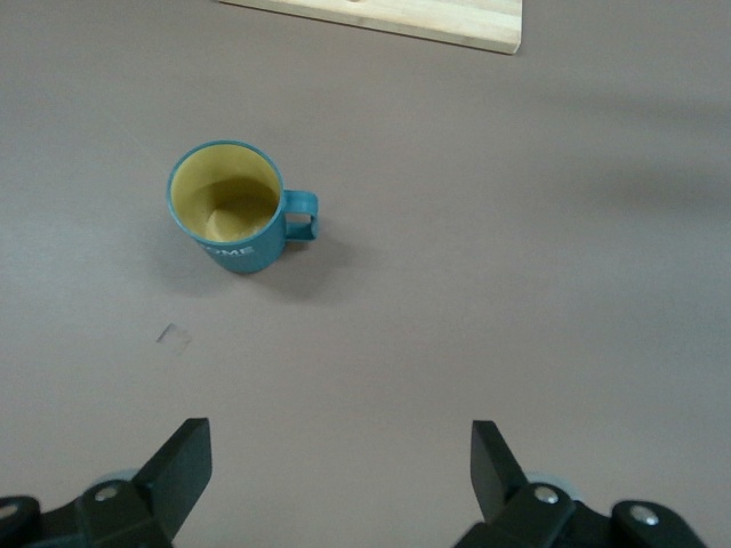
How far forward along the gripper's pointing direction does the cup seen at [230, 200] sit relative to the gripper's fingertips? About 25.9 centimeters along the axis.
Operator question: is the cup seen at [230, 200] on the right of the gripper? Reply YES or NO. NO
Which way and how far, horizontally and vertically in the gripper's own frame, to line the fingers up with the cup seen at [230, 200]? Go 12.0 centimeters left and 11.3 centimeters up.
